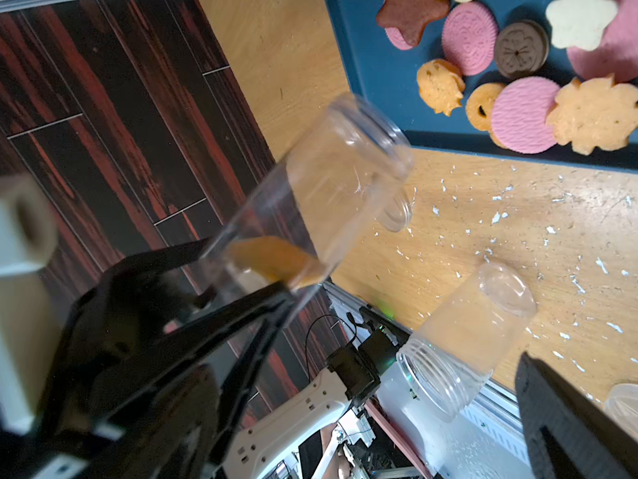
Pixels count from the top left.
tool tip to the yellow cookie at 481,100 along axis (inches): 6.5
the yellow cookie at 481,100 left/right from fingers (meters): right 0.081
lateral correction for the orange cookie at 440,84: right
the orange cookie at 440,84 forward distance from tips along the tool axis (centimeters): 18.1
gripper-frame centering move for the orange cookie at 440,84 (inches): right 2.2 / up 2.2
